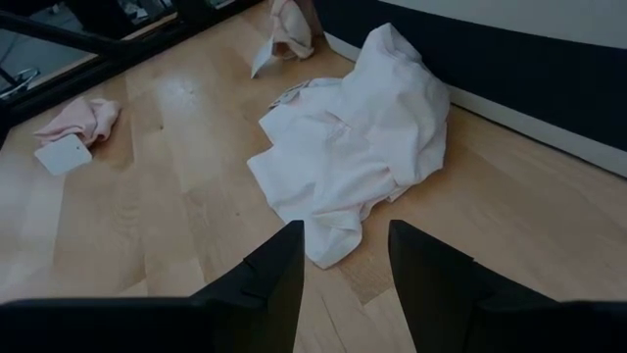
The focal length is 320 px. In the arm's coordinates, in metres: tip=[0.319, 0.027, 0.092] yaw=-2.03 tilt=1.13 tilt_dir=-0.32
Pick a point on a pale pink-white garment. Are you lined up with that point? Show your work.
Pale pink-white garment: pixel (85, 119)
Spot straight below the gripper: (386, 324)
Offset right in the picture ≈ -0.337 m
Offset up in the picture ≈ 0.272 m
Picture right, in the arm's axes = (cos(yaw), sin(yaw)) = (cos(-2.03), sin(-2.03)) = (-0.443, -0.896)
Picture up, in the arm's axes = (-sin(yaw), cos(yaw)) = (0.896, -0.443)
Move = offset right × picture right + offset up × picture up = -0.337 × (-0.443, -0.896) + 0.272 × (0.896, -0.443) = (0.393, 0.181) m
Target = tip + move = (0.319, 0.027) + (0.393, 0.181) = (0.712, 0.208) m
Length of the move = √(0.393² + 0.181²) = 0.433 m
Lined up (within 0.02 m)? 0.433 ≥ 0.02, so no
